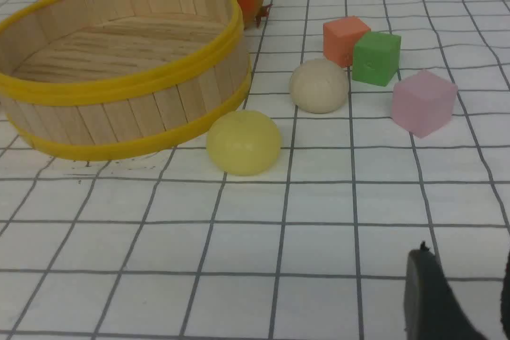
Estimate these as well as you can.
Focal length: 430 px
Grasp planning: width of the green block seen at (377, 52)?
4 cm
